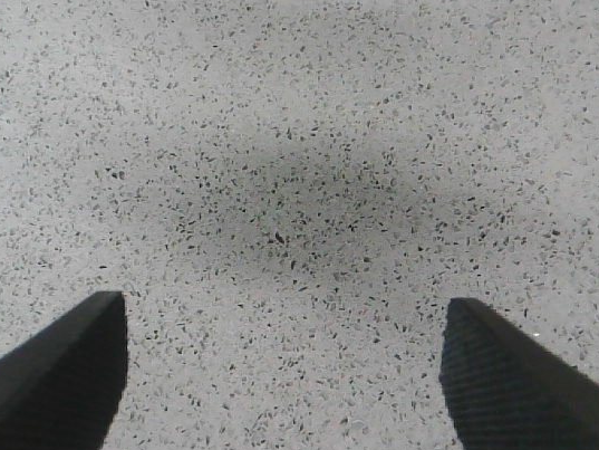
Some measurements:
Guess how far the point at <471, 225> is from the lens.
Looks like 24.4 centimetres.

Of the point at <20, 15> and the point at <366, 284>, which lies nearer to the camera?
Closer: the point at <366, 284>

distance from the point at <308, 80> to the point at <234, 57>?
Straight line: 3.9 centimetres.

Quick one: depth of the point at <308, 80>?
Close to 26.3 centimetres.

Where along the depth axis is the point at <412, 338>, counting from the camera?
About 23.6 centimetres from the camera.

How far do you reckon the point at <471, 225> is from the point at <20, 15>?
That's roughly 25.0 centimetres.

